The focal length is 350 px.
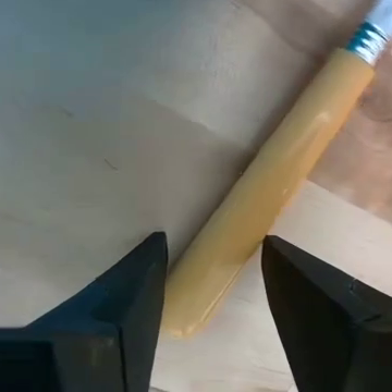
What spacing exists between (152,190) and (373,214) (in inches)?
2.69

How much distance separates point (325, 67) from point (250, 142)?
0.090 ft

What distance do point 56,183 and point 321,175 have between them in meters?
0.075

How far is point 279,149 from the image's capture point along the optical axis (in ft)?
0.314

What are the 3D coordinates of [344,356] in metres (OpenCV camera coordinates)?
(0.027, 0.030, 0.066)

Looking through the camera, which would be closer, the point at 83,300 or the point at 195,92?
the point at 83,300

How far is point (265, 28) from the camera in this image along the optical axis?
0.300ft

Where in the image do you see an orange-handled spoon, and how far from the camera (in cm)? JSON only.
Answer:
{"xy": [271, 185], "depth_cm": 9.7}

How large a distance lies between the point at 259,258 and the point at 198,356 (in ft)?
0.126

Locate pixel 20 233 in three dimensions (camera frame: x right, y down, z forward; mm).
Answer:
(-48, 10, 96)

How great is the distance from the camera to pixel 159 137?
0.311ft

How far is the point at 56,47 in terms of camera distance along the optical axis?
8.5 centimetres

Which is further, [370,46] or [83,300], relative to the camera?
[370,46]

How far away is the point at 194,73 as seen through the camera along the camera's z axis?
0.092m

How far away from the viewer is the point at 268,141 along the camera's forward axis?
0.316ft

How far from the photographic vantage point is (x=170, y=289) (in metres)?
0.103

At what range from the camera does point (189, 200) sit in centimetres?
10.1

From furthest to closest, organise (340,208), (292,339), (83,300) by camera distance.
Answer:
1. (340,208)
2. (292,339)
3. (83,300)
